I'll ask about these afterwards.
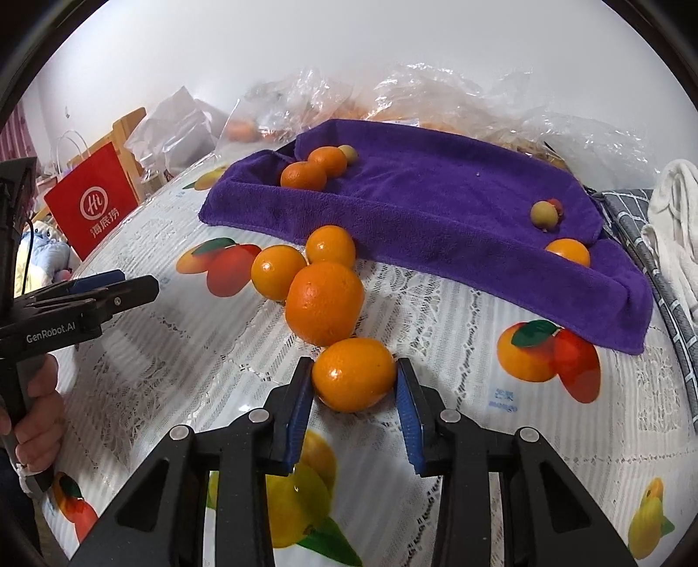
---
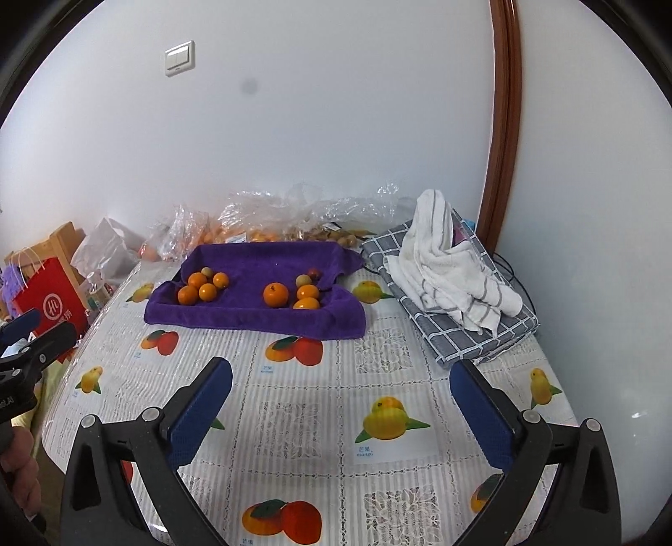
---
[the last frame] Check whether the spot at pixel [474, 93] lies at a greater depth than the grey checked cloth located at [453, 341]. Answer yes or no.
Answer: yes
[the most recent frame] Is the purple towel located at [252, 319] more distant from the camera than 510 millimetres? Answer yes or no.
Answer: no
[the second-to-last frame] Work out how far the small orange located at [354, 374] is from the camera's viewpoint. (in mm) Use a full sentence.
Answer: The photo places the small orange located at [354, 374] at a depth of 104 millimetres.
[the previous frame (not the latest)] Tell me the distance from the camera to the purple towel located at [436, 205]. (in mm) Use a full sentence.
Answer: The camera is separated from the purple towel located at [436, 205] by 216 millimetres.
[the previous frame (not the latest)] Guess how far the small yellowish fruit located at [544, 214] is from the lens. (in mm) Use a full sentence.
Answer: The camera's distance to the small yellowish fruit located at [544, 214] comes out to 185 millimetres.
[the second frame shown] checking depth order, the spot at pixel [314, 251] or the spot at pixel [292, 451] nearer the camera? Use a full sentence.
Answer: When the spot at pixel [314, 251] and the spot at pixel [292, 451] are compared by distance to the camera, the closer is the spot at pixel [292, 451].
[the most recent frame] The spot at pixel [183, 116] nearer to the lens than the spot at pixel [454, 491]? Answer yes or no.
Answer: no
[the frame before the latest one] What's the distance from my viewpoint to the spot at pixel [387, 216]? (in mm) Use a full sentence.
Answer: Measured from the camera, the spot at pixel [387, 216] is 156 millimetres away.
